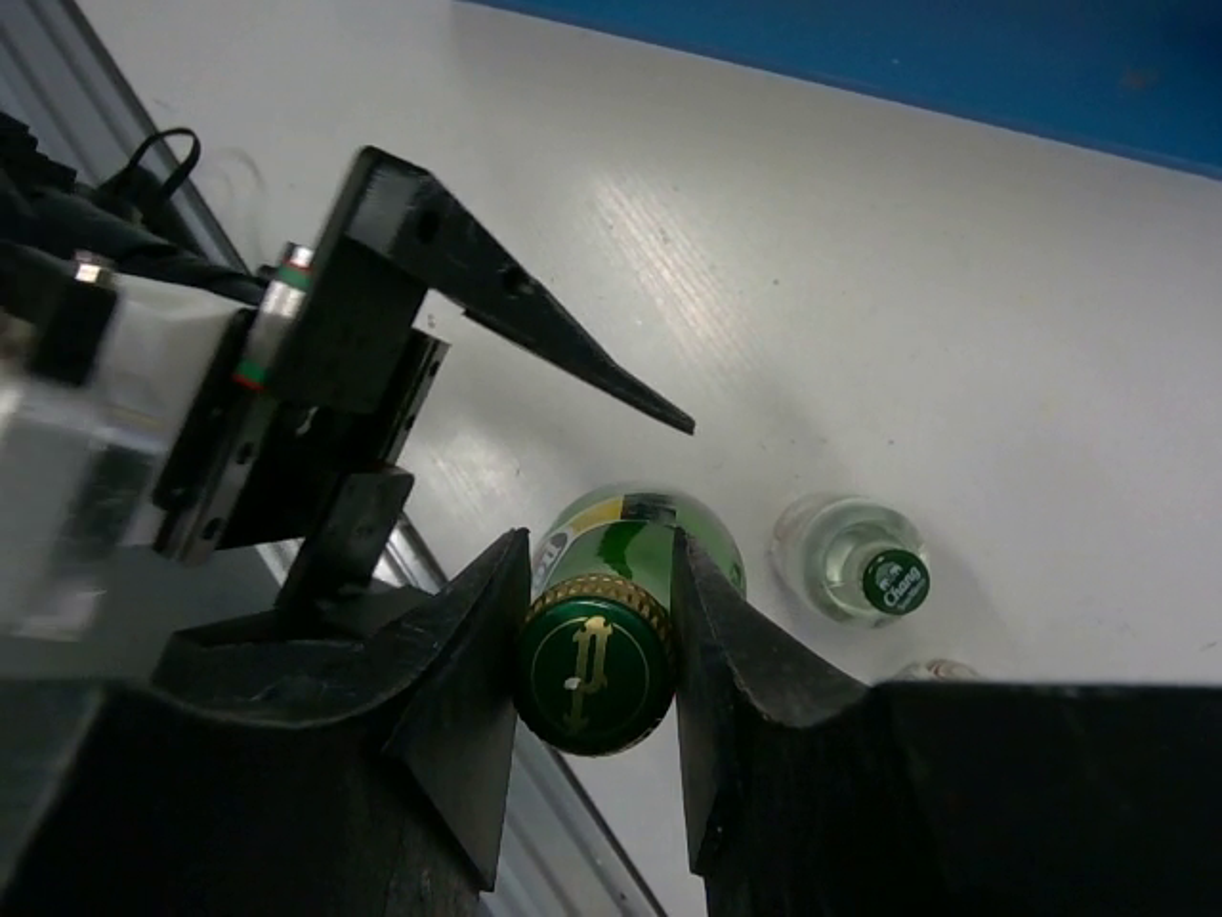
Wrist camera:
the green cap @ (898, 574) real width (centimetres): 2.6
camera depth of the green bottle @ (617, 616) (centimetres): 9.7
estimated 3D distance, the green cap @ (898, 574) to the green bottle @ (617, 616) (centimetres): 23.4
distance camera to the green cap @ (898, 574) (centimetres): 30.2
